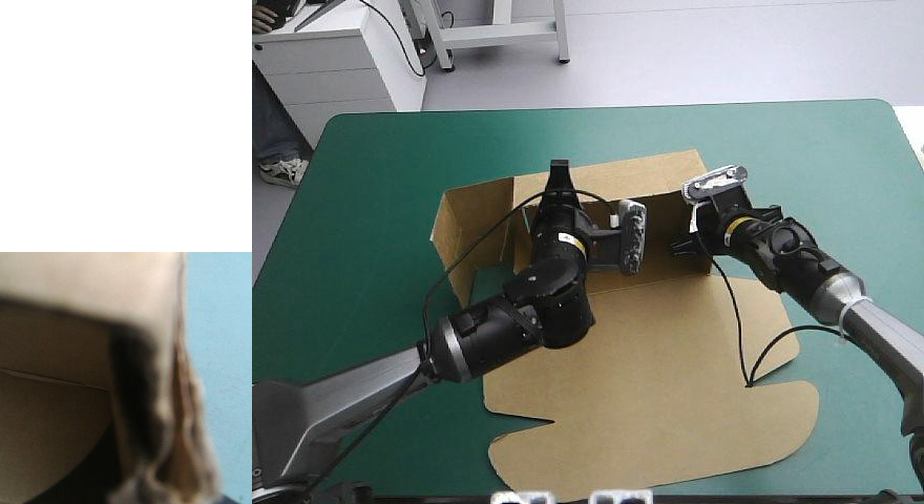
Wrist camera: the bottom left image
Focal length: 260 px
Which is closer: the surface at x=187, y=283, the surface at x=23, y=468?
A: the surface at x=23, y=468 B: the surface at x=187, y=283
A: the surface at x=23, y=468
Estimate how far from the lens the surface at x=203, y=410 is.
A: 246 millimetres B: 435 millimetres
A: 246 millimetres
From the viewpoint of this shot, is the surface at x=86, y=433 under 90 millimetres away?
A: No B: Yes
A: No
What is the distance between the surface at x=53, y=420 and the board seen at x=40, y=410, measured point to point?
15 millimetres.
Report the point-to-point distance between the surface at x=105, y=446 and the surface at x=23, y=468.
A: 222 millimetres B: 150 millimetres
B: 150 millimetres
